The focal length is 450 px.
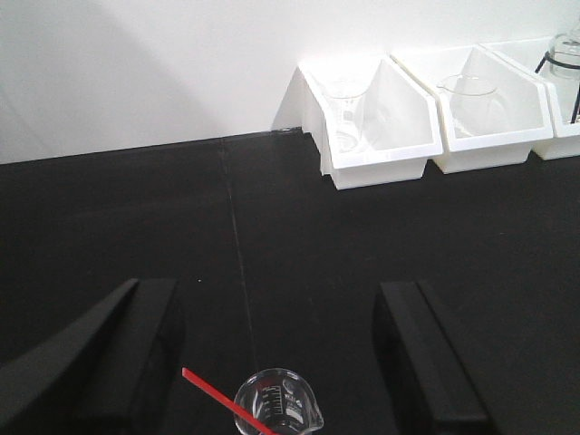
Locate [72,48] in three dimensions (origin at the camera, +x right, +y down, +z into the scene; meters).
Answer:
(-0.306, -0.218, 0.662)

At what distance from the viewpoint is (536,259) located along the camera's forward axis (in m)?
0.517

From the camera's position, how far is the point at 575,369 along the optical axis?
40.5 centimetres

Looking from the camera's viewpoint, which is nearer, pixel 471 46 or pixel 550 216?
pixel 550 216

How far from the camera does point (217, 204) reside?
628 millimetres

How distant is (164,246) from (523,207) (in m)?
0.469

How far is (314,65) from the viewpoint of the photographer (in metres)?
0.739

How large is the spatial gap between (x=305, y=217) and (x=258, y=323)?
0.585ft

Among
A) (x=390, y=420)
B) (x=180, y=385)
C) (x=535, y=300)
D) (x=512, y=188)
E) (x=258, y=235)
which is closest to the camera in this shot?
(x=390, y=420)

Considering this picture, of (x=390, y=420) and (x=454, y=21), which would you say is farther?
(x=454, y=21)

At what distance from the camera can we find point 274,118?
0.788m

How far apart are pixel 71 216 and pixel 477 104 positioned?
654 millimetres

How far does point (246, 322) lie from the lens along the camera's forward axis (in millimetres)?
464

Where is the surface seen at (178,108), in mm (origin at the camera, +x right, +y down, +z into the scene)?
(-169, -147, 743)

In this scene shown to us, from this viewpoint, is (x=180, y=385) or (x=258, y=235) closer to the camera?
(x=180, y=385)

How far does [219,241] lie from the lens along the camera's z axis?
56.6cm

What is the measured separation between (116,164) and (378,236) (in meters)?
0.435

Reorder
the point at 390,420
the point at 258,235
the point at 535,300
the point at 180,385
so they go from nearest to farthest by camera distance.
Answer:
the point at 390,420
the point at 180,385
the point at 535,300
the point at 258,235

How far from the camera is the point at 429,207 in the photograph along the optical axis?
1.966 ft

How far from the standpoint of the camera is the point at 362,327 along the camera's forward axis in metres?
0.451

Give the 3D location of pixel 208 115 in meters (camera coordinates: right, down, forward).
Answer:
(-0.121, -0.138, 0.761)

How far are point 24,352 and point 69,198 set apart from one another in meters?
0.265

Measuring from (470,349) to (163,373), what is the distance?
63 millimetres
